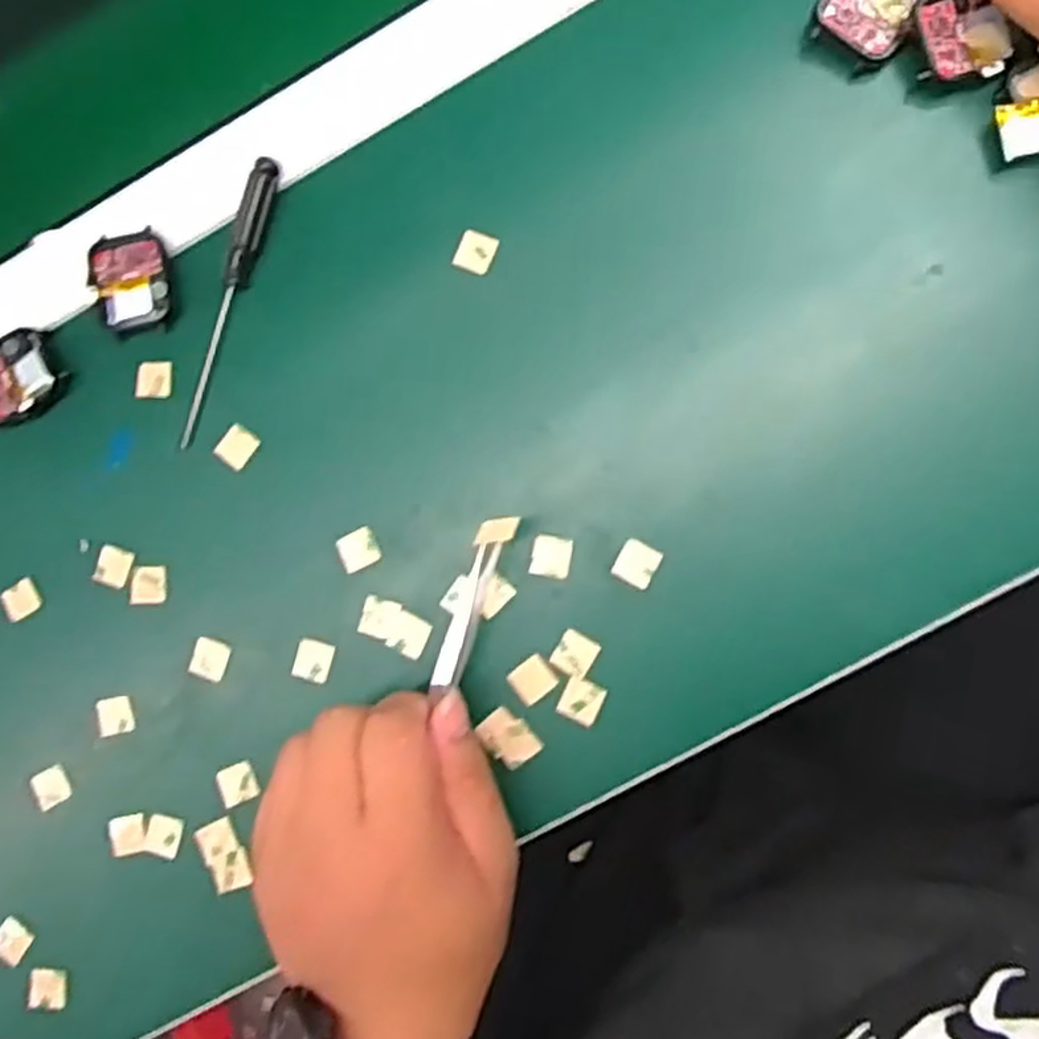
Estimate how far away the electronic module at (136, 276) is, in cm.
40.0
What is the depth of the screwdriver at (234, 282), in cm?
39.0
